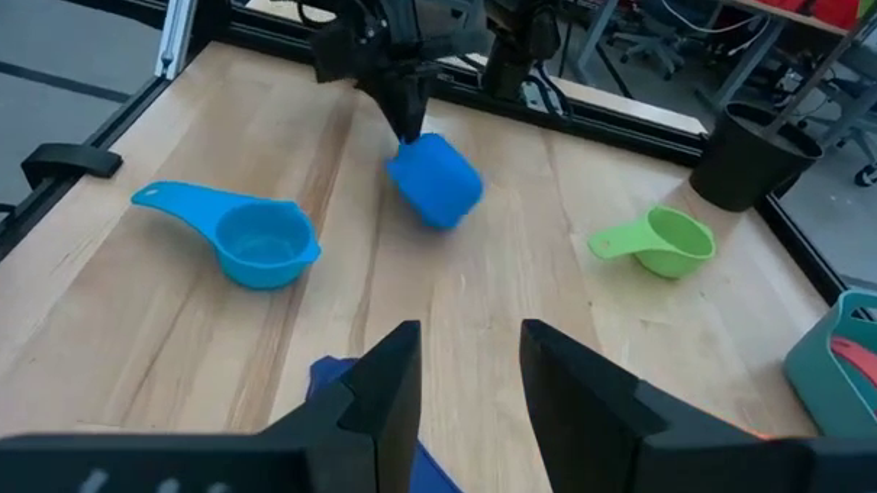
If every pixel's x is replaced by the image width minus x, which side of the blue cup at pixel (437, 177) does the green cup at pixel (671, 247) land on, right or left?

left

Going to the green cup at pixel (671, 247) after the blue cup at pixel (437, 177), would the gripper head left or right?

right

